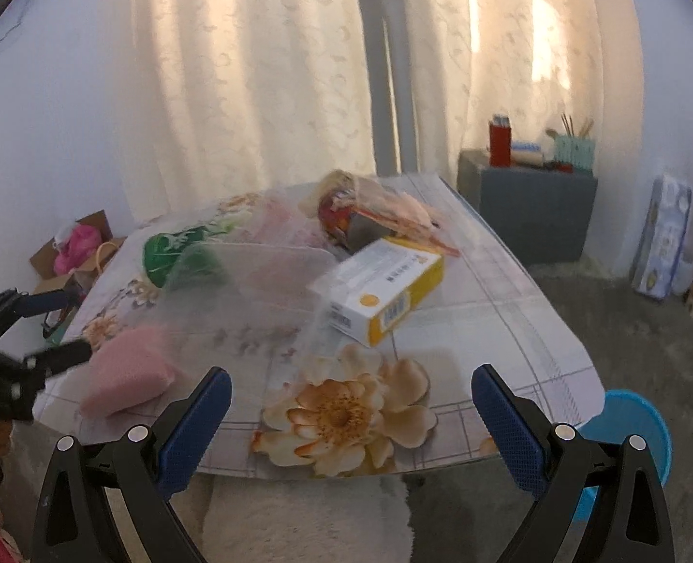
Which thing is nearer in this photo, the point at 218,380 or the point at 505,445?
the point at 505,445

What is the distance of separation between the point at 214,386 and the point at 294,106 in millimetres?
1189

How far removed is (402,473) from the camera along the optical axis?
0.155 m

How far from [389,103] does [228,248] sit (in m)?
1.015

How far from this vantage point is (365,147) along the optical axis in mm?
1147

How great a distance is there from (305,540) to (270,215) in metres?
0.286

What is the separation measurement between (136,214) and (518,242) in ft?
5.376

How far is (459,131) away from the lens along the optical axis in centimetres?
106.1

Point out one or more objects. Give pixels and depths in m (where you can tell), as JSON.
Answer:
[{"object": "white-and-yellow box", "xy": [384, 288], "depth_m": 0.255}, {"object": "tall blue-and-white package", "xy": [662, 242]}, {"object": "floral-clothed table", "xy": [500, 300], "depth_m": 0.263}]

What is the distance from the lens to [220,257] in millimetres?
309

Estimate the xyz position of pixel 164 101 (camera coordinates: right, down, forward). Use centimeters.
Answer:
(-83.5, -82.4, 98.6)

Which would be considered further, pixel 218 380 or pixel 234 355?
pixel 234 355

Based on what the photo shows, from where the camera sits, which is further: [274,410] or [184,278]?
[184,278]

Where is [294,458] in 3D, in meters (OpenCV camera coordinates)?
(-0.035, 0.115, 0.167)

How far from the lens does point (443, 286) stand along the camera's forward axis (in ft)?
0.964

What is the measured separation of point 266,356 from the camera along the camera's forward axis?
0.807 feet

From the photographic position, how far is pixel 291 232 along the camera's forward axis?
30.1 cm

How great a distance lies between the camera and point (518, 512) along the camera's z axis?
1.340 ft
